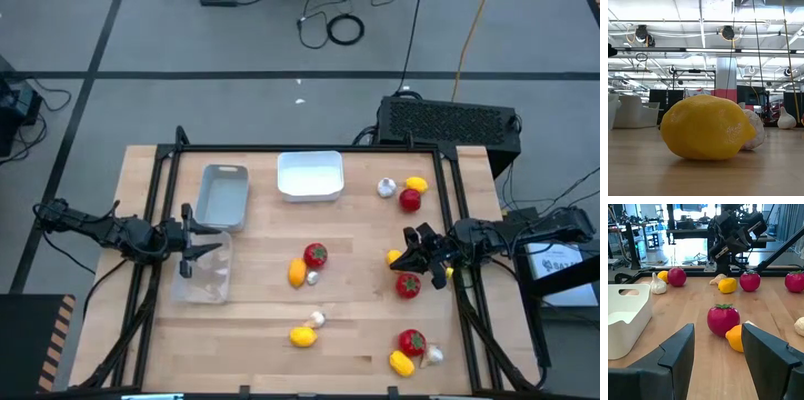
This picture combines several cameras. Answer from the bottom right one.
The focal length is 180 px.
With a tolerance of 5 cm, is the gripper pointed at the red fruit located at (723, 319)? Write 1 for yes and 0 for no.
0

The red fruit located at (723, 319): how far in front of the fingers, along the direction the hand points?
22.5 cm

